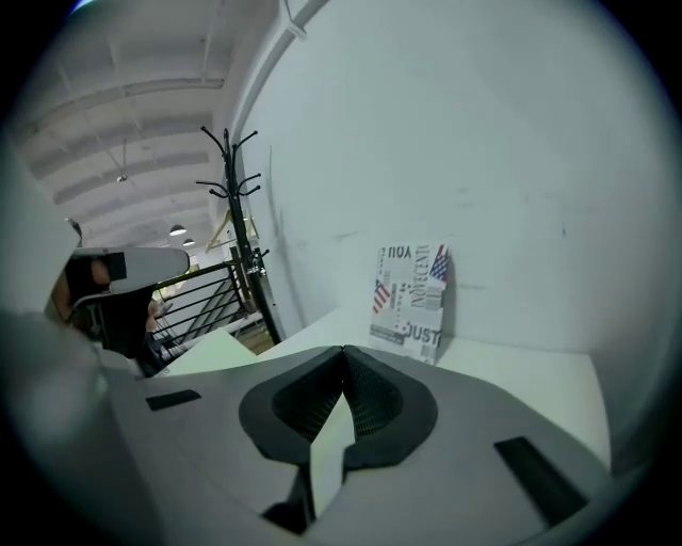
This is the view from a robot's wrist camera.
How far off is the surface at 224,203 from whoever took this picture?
Maybe 276.6cm.
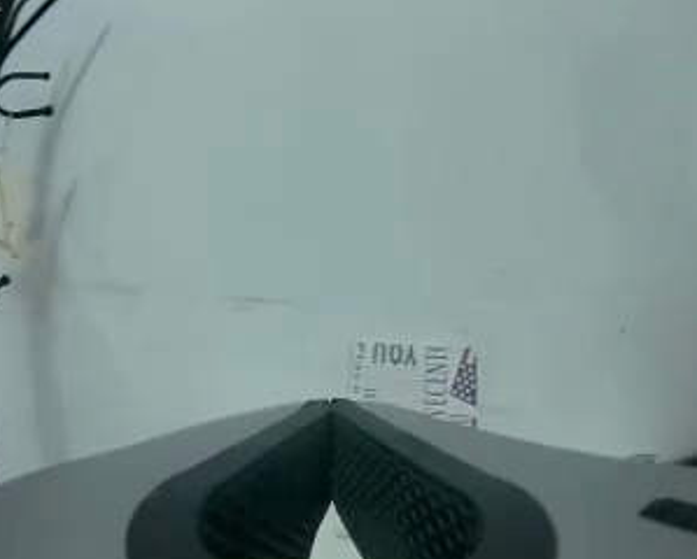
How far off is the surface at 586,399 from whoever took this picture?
Maybe 49.0cm.
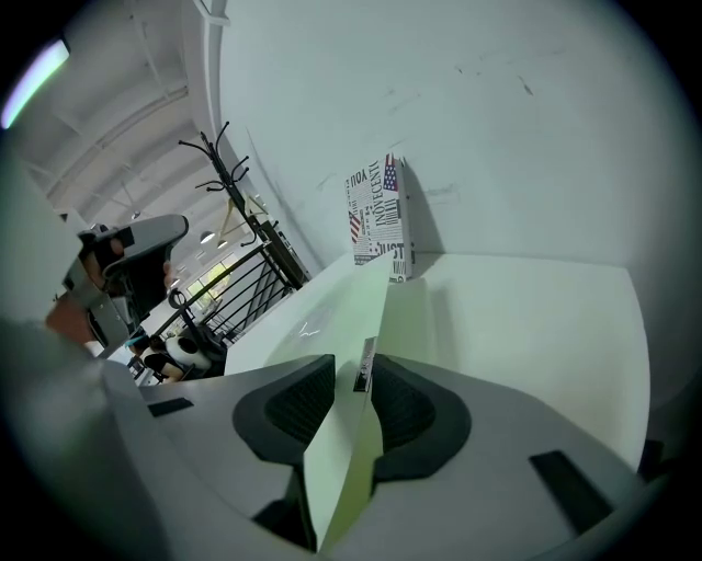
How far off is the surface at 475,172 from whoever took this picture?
Maybe 20.7cm.
